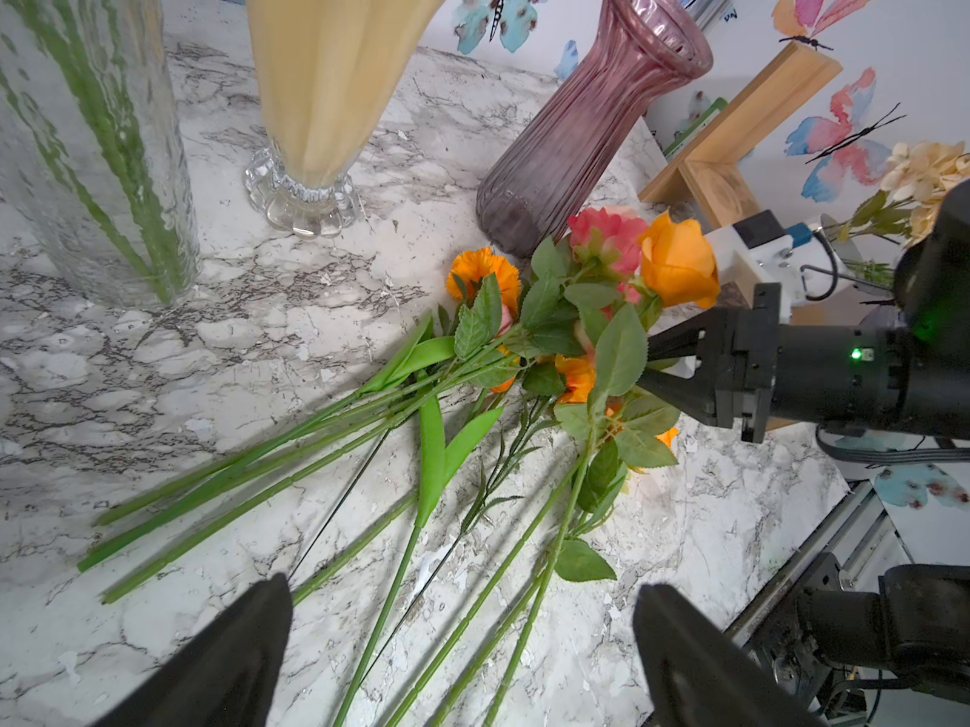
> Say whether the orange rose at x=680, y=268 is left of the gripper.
No
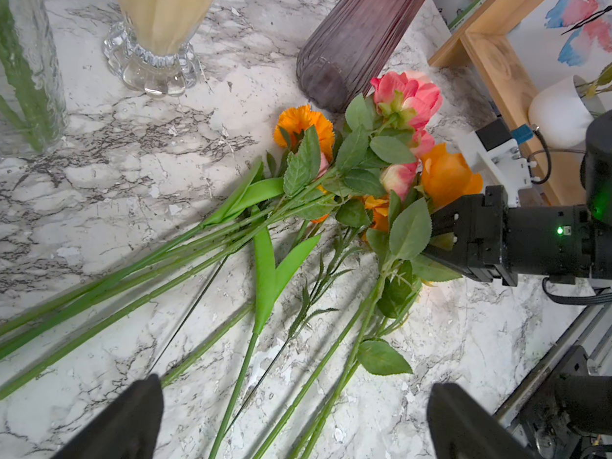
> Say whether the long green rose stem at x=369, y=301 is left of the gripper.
No
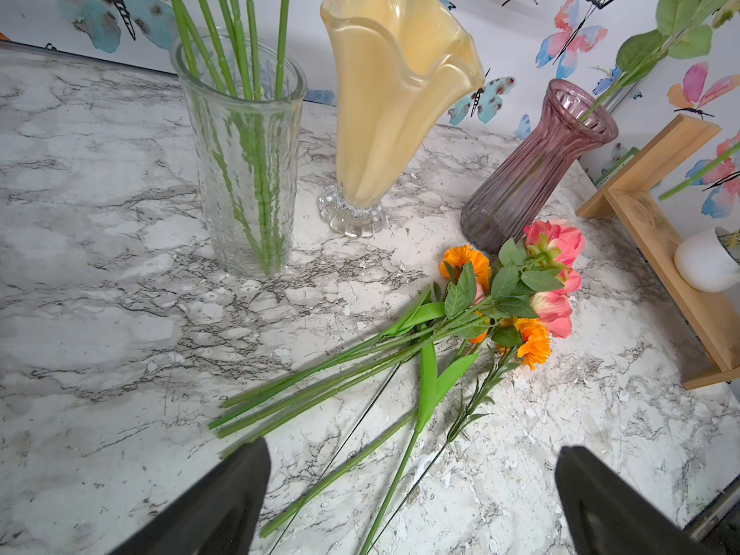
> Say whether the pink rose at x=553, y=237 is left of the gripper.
No
